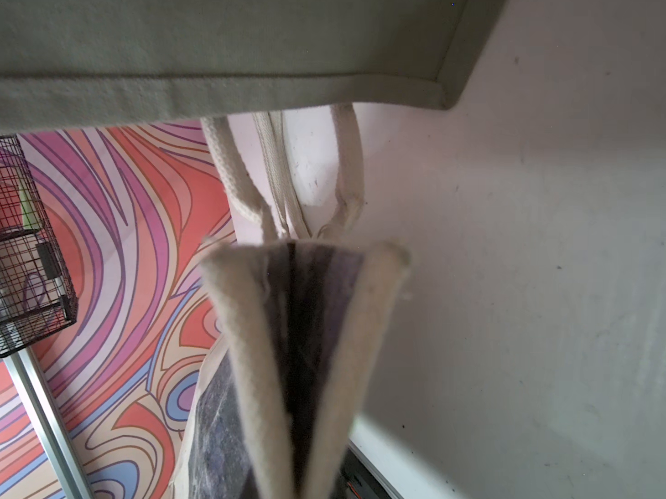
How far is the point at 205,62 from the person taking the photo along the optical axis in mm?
92

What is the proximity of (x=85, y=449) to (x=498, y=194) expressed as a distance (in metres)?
0.726

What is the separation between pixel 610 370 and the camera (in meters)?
0.146

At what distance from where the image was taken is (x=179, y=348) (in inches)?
22.87

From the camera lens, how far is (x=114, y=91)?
8.1 cm

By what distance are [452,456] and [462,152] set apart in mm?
205

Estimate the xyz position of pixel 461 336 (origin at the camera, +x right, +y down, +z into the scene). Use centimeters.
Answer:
(7.9, 5.1, 20.4)

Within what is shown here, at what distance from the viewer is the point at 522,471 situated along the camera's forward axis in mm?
197

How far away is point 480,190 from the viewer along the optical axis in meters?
0.167

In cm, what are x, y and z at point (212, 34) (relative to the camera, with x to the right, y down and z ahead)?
(-3.7, -6.2, 9.0)

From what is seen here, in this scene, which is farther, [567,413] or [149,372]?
[149,372]

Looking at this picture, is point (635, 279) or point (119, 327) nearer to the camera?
point (635, 279)

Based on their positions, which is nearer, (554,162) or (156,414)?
(554,162)

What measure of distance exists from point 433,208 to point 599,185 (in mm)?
76

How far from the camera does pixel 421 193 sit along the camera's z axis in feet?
0.647

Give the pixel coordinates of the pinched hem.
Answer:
(252, 327)

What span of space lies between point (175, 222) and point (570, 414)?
573 millimetres

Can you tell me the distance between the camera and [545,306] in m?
0.159
